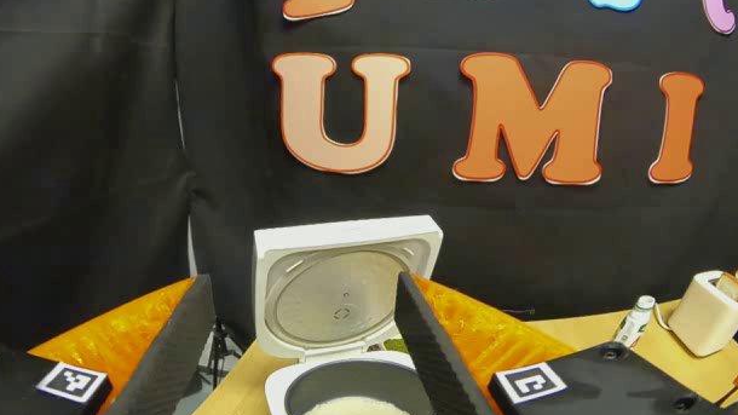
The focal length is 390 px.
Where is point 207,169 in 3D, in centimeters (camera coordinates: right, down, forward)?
(-45.4, -10.9, 102.1)

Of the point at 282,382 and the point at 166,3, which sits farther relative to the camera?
the point at 166,3

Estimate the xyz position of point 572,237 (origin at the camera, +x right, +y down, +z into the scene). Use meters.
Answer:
(0.510, 0.112, 0.879)

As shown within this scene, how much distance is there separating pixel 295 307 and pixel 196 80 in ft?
2.588

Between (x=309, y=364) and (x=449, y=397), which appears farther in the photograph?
(x=309, y=364)

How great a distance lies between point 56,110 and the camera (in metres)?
0.553

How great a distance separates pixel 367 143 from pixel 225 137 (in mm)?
391

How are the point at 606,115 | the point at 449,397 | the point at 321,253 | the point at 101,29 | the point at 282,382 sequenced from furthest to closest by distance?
the point at 606,115
the point at 101,29
the point at 282,382
the point at 321,253
the point at 449,397

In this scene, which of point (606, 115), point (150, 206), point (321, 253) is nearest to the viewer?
point (321, 253)

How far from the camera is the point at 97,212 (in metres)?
0.712

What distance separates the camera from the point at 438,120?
2.775 feet

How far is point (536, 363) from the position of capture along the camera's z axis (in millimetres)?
100

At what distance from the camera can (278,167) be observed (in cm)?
96.9

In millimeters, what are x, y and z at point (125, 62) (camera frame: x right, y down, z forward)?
(-577, -371, 723)

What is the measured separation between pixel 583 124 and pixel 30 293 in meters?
1.241

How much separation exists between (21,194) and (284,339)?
1.815ft

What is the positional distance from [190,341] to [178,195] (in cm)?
101.8

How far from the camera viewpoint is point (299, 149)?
0.937m

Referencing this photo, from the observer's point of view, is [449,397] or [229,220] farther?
[229,220]

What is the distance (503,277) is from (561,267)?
0.156m

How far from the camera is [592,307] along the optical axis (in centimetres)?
93.3

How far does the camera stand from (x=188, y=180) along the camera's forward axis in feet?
3.454

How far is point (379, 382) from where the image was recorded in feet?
1.923
